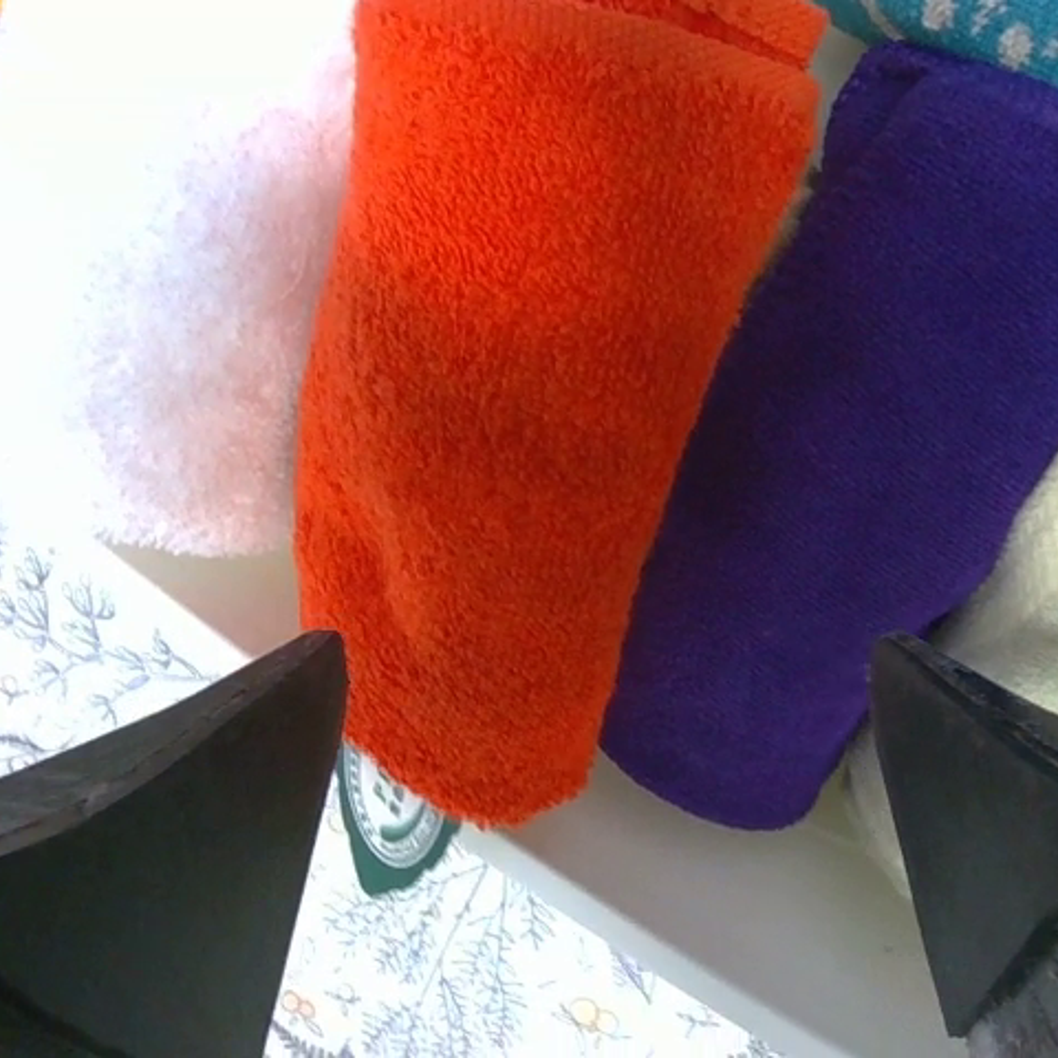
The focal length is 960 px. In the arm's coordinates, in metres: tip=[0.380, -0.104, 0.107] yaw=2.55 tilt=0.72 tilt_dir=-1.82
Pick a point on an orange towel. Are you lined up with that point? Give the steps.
Orange towel: pixel (585, 131)
Going straight down, the gripper lands at: (620, 634)
Error right in the image ≈ 0.000 m
Error up in the image ≈ 0.075 m
Image right, in the arm's axes = (cos(yaw), sin(yaw)) = (cos(2.55), sin(2.55)) = (-0.830, 0.558)
Image up, in the arm's axes = (-sin(yaw), cos(yaw)) = (-0.558, -0.830)
Move = error right × image right + error up × image up = 0.000 × (-0.830, 0.558) + 0.075 × (-0.558, -0.830) = (-0.042, -0.062) m
New position = tip + move = (0.380, -0.104) + (-0.042, -0.062) = (0.338, -0.166) m
Length of the move = √((-0.042)² + (-0.062)²) = 0.075 m
Lined up (within 0.02 m)? 0.075 ≥ 0.02, so no
